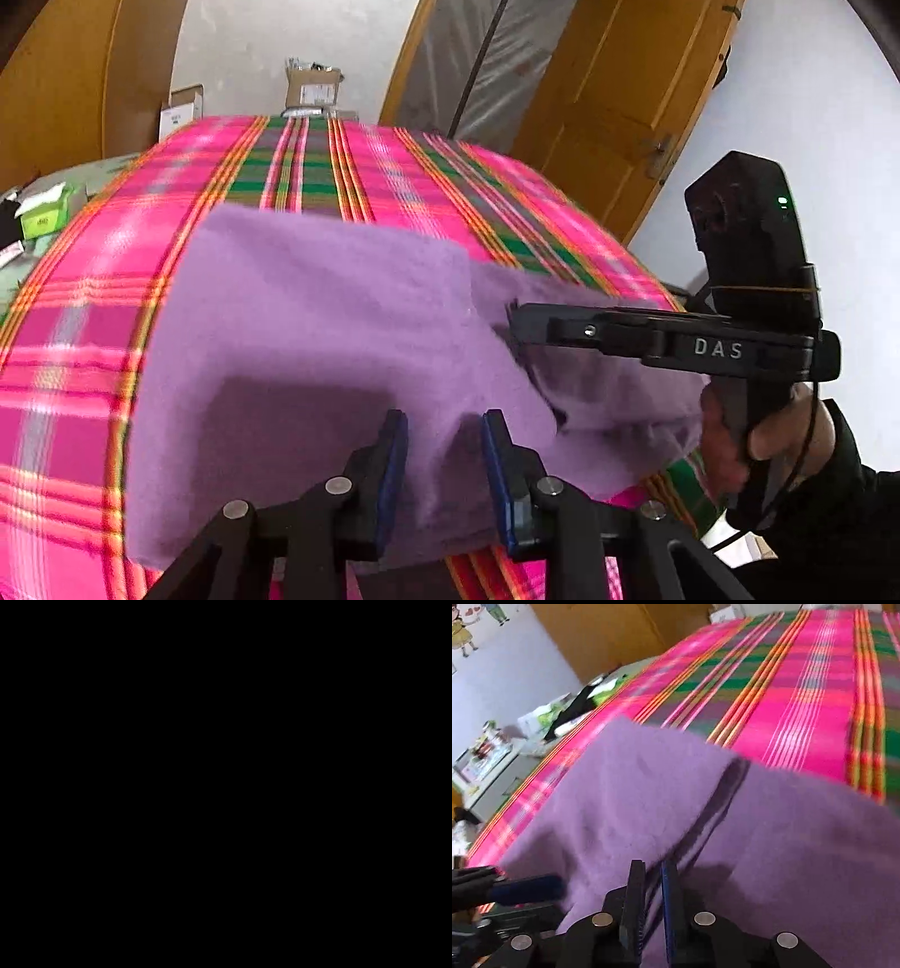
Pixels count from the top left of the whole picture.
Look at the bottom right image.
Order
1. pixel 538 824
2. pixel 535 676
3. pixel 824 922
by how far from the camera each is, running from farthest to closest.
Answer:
pixel 535 676, pixel 538 824, pixel 824 922

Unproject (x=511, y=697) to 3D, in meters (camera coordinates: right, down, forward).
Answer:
(-0.971, -0.547, 1.301)

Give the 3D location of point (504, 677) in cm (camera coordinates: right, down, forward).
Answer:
(-100.1, -66.7, 123.8)

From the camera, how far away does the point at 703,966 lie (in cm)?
6.2

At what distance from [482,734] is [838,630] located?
146.9cm

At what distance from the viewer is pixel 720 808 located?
6.12 inches

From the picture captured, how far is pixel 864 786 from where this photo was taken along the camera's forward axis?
0.139m

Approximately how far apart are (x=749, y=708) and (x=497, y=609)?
1737 millimetres

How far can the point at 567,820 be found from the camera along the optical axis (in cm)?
19.9

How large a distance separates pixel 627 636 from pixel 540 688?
0.715 m

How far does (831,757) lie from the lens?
16.6cm

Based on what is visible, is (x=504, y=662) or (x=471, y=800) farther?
(x=504, y=662)

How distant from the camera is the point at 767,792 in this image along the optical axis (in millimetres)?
149

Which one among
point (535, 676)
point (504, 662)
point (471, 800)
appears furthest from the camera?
point (535, 676)

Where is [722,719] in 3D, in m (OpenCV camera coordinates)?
(0.047, -0.066, 0.255)

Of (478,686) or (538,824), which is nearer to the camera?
(538,824)

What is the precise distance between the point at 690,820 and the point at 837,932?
98 millimetres

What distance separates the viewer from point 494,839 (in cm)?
29.1

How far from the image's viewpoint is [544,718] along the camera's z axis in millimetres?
940

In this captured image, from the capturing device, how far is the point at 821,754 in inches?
6.75

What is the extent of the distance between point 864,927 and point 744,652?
0.391m

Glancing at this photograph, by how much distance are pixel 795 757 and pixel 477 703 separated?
1.616 m

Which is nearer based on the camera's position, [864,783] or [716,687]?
[864,783]
